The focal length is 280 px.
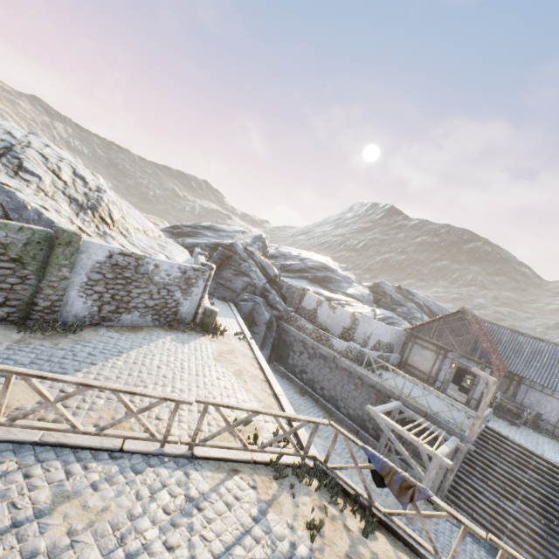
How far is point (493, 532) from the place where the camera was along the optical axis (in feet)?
39.2

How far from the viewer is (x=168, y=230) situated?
31844 millimetres

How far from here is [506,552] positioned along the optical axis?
511 cm

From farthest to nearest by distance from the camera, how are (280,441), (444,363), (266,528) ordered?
1. (444,363)
2. (280,441)
3. (266,528)

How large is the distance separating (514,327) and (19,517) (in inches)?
3507

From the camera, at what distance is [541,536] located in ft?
38.4

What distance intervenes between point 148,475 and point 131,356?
4647 mm

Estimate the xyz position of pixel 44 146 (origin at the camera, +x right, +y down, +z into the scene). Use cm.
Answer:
(-1476, -835, 1753)

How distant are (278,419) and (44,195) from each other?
14.9 meters

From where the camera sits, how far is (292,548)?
4.92 meters

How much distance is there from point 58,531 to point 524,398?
2714 centimetres

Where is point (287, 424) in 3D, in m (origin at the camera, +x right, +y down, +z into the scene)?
(0.26, 4.47, 8.65)

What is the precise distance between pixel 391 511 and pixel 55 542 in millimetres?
6247

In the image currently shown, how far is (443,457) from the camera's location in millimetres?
10922

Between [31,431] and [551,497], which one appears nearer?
[31,431]

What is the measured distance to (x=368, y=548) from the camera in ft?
17.9

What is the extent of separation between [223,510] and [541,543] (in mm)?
14938

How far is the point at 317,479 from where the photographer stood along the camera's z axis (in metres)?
6.62

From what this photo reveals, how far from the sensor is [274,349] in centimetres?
2200

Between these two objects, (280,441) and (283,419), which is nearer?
(280,441)

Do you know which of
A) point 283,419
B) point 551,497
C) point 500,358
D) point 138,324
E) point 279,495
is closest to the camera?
point 279,495

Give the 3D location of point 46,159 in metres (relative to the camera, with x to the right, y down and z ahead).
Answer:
(-12.93, -6.67, 15.52)
